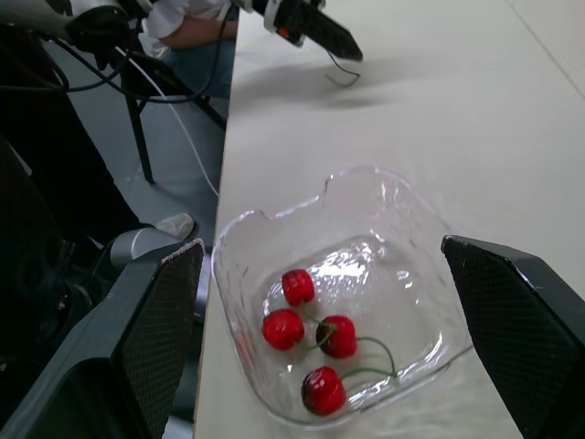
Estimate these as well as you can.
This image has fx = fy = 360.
From the camera, how far is point (334, 281)? Give it in cm.
=> 30.2
Measure how far point (357, 297) and point (88, 21) are from each other. Give it in cm.
=> 38.8
Give the depth of point (538, 338) relative to the camera. Give it in cm.
=> 6.4
what is distance of point (154, 370) to the camera
Give it in cm.
=> 6.6
how far away is point (412, 255) from the camera in this shot
Give it in cm.
=> 30.1
Am I right that point (88, 21) is closer to the camera than point (140, 331), or not?
=> no
